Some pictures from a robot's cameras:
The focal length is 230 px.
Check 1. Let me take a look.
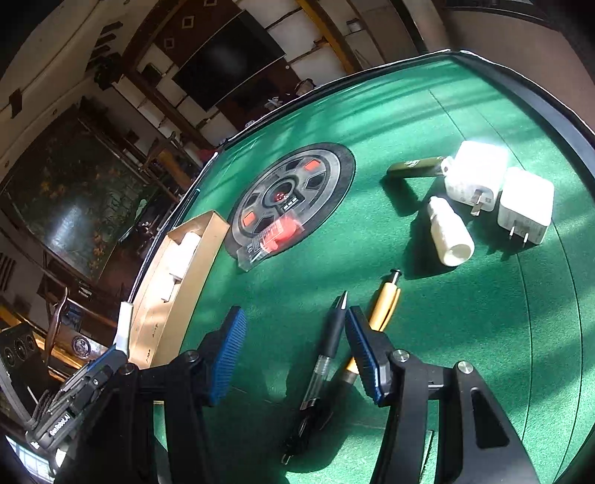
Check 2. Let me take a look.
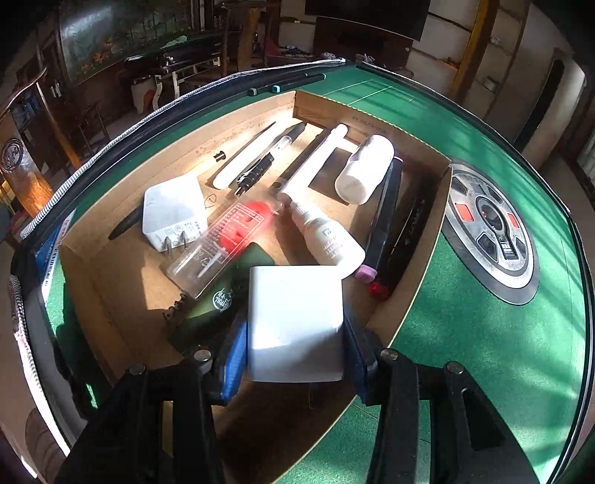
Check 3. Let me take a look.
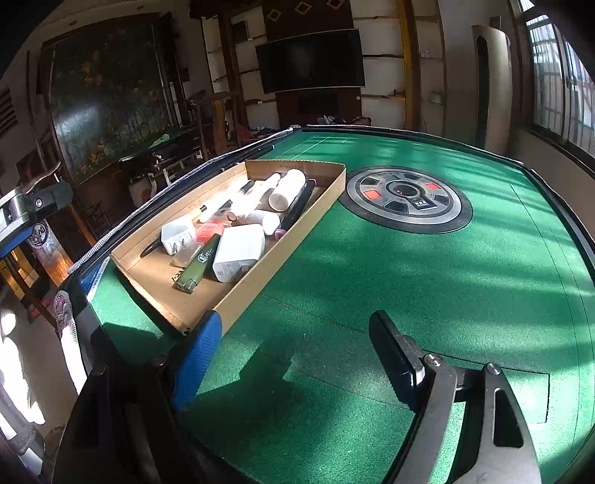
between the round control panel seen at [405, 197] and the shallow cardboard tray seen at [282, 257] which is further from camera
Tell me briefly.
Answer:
Farther: the round control panel
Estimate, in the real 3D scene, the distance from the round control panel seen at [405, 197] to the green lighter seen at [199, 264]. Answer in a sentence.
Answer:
I get 29.8 centimetres.
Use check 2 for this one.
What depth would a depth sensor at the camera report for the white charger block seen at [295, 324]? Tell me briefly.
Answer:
Around 10.1 centimetres.
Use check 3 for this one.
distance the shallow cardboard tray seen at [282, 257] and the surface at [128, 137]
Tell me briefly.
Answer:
Approximately 335.0 centimetres.
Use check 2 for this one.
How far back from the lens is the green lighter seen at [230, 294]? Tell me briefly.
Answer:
12.2 centimetres or so.
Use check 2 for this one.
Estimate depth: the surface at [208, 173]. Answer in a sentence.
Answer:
The camera is 18.8 centimetres from the surface at [208, 173].
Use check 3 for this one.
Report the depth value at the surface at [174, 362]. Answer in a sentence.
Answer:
That's 7.1 centimetres.
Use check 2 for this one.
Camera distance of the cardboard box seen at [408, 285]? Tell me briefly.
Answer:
Approximately 12.1 centimetres.
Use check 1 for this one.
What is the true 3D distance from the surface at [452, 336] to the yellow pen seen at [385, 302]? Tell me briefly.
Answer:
Somewhere around 5.5 centimetres.
